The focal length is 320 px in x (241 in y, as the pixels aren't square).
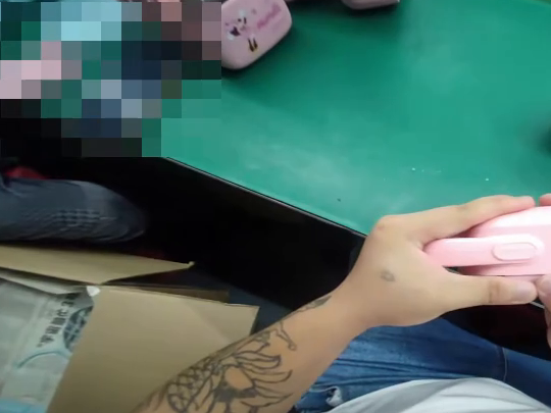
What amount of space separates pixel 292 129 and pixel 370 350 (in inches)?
13.46

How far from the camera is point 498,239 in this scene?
0.504 ft

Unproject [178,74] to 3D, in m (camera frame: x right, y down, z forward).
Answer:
(-0.086, -0.177, 0.474)

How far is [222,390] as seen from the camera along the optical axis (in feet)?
0.738

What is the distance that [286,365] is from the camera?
211mm

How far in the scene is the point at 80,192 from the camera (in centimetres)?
75.7

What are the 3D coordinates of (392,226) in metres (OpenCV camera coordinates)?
(0.064, 0.012, 0.182)

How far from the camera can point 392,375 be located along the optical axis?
12.47 inches

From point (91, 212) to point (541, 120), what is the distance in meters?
0.711

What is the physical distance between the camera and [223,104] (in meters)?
0.437

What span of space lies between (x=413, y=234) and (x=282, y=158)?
0.227 m

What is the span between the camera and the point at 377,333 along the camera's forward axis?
0.358 metres

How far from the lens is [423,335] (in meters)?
0.337

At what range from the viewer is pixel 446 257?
16.8 cm

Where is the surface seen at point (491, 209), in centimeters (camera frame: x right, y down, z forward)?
(12.1, -0.4, 16.6)
